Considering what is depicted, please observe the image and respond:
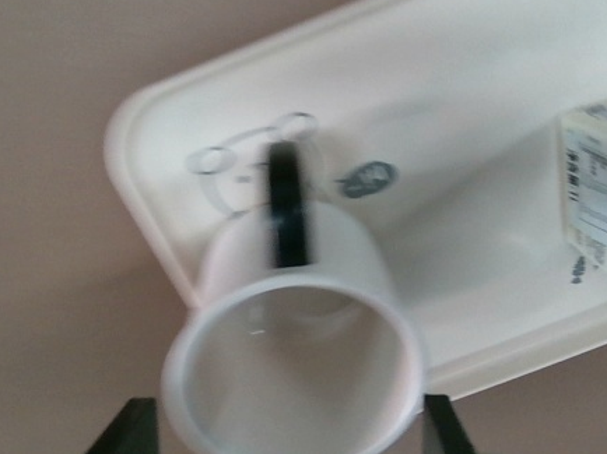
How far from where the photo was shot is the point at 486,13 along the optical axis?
0.775ft

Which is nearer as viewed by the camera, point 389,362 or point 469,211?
point 389,362

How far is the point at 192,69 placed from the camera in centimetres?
24.0

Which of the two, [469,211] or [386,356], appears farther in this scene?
[469,211]

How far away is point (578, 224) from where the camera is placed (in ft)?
0.876

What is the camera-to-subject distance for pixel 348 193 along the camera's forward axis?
268 millimetres

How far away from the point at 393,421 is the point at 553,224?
5.50 inches

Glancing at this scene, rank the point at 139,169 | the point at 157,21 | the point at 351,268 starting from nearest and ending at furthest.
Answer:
the point at 351,268 < the point at 157,21 < the point at 139,169

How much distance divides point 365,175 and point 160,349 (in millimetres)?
147

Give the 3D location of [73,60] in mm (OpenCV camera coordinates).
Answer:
(-100, -73, 238)

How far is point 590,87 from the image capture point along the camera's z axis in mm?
253

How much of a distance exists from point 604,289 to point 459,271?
8.9 cm

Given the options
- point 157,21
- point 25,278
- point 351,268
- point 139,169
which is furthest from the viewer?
point 25,278

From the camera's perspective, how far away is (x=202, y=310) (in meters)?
0.200

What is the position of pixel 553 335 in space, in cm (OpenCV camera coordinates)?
(14.6, 6.4, 31.1)

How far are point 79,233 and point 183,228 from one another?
52mm

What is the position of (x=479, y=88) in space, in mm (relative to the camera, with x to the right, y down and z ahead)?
(83, -65, 250)

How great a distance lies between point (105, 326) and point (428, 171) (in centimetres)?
18.7

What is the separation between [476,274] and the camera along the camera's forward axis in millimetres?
291

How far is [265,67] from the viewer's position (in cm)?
24.1

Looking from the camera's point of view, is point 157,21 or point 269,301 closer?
point 157,21

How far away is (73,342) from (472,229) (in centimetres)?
22.0

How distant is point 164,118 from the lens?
24.7 centimetres
